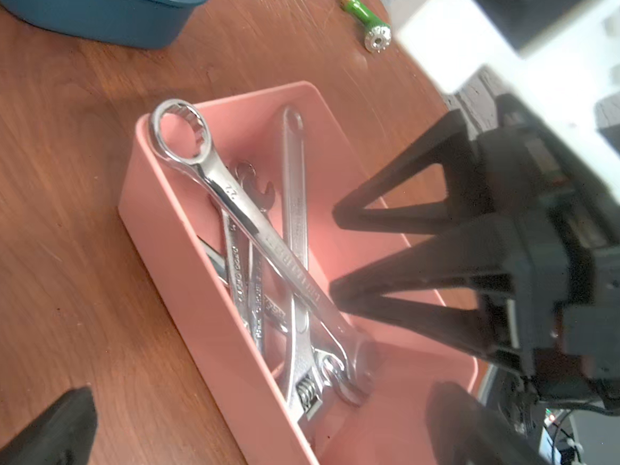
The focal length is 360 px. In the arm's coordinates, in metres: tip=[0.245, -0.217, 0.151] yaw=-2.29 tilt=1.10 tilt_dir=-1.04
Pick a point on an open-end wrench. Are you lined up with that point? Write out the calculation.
Open-end wrench: at (207, 169)
Going straight down, the gripper lands at: (131, 404)
Offset right in the picture ≈ 0.002 m
Offset up in the picture ≈ 0.105 m
Picture right, in the arm's axes = (cos(yaw), sin(yaw)) = (cos(-2.29), sin(-2.29)) = (-0.659, -0.752)
Picture up, in the arm's axes = (-sin(yaw), cos(yaw)) = (0.752, -0.659)
Move = offset right * picture right + offset up * picture up = 0.002 * (-0.659, -0.752) + 0.105 * (0.752, -0.659) = (0.078, -0.071) m
New position = tip + move = (0.245, -0.217) + (0.078, -0.071) = (0.323, -0.288) m
Distance to move = sqrt(0.078^2 + (-0.071)^2) = 0.105 m
Lined up (within 0.02 m)? 0.105 >= 0.02, so no
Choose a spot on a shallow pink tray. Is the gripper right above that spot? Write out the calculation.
Shallow pink tray: at (366, 458)
Going straight down, the gripper lands at: (131, 404)
Offset right in the picture ≈ 0.139 m
Offset up in the picture ≈ -0.026 m
Picture right, in the arm's axes = (cos(yaw), sin(yaw)) = (cos(-2.29), sin(-2.29)) = (-0.659, -0.752)
Picture up, in the arm's axes = (-sin(yaw), cos(yaw)) = (0.752, -0.659)
Move = offset right * picture right + offset up * picture up = 0.139 * (-0.659, -0.752) + (-0.026) * (0.752, -0.659) = (-0.111, -0.087) m
New position = tip + move = (0.245, -0.217) + (-0.111, -0.087) = (0.134, -0.304) m
Distance to move = sqrt((-0.111)^2 + (-0.087)^2) = 0.141 m
Lined up (within 0.02 m)? 0.141 >= 0.02, so no
